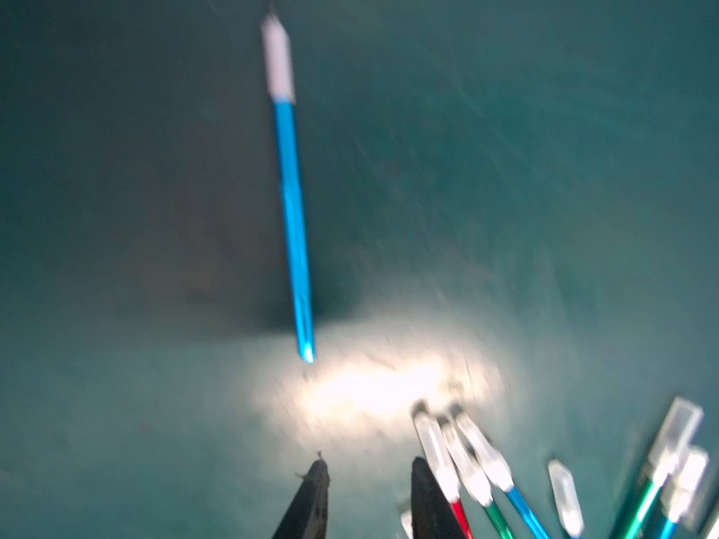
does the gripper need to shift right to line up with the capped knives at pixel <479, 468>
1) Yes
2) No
1
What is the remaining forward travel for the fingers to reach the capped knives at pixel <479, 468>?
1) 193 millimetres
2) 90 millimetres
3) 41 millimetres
3
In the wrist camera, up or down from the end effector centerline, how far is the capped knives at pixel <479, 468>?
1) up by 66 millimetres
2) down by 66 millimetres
2
